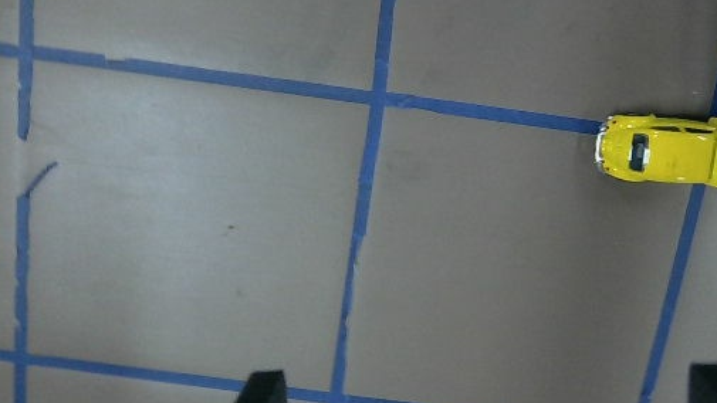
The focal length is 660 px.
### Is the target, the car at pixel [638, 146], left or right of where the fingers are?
right

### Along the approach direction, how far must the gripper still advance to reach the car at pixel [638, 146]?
0.285 metres

